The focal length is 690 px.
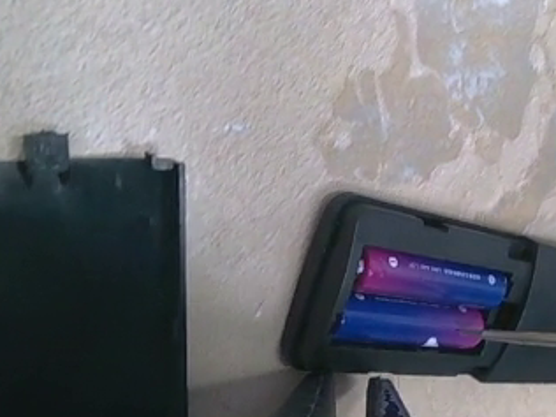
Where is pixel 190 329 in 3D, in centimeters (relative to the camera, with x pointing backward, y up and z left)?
(-12.9, -2.3, 1.6)

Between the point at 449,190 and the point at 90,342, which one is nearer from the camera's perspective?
the point at 90,342

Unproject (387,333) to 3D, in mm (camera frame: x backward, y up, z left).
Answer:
(-140, -26, -23)

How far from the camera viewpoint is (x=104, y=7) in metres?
0.11

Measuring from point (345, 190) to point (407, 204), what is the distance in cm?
1.7

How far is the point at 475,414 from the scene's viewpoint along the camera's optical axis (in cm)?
18.0

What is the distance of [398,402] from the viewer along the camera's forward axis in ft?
0.43

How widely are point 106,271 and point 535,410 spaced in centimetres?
14.2

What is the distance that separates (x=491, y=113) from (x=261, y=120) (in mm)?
58

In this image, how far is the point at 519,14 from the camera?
0.15 meters

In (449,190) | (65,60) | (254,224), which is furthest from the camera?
(449,190)

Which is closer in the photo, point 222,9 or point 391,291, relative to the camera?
point 222,9

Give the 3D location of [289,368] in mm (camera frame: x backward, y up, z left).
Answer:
(-143, -34, -2)

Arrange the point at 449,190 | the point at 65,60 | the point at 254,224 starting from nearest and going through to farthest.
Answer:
the point at 65,60
the point at 254,224
the point at 449,190

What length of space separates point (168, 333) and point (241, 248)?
0.069 ft

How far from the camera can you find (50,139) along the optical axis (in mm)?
106

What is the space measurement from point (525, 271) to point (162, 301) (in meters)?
0.09

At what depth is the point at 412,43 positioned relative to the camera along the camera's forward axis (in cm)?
13.8

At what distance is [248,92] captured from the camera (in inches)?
4.87

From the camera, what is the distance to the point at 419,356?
147mm

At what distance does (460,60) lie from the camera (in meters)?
0.14
